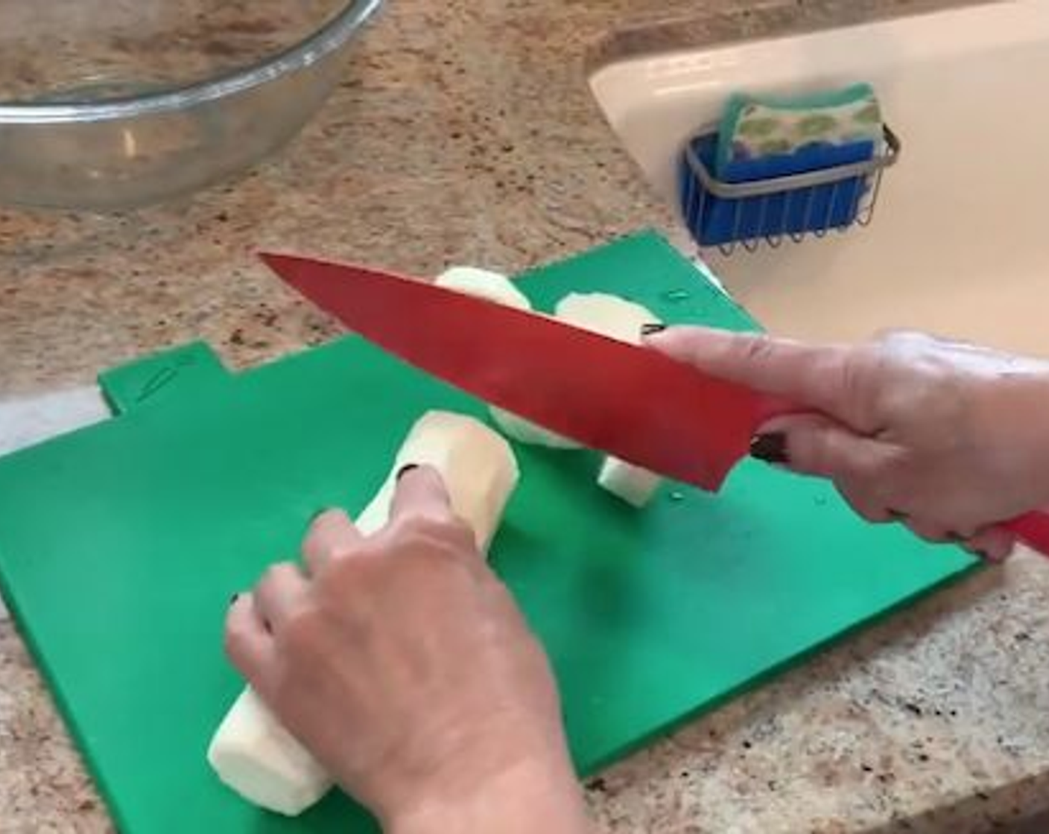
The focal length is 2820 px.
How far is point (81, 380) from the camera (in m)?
1.17
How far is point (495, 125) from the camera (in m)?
1.31
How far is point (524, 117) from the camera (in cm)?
131.8
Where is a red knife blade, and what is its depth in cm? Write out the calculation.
Pixel: (547, 371)
Opposite edges: (265, 258), (748, 447)
Apparent size = sqrt((748 - 265)^2 + (447 - 258)^2) = 519 px
Real size: about 20.0 cm
Distance from the camera = focal length * real size / apparent size = 2820 * 20.0 / 519 = 108.7 cm
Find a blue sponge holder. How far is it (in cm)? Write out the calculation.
Pixel: (781, 191)
Opposite edges: (682, 204), (894, 164)
Apparent size = sqrt((894 - 682)^2 + (204 - 164)^2) = 216 px
Real size: about 10.8 cm
Distance from the camera = focal length * real size / apparent size = 2820 * 10.8 / 216 = 141.0 cm
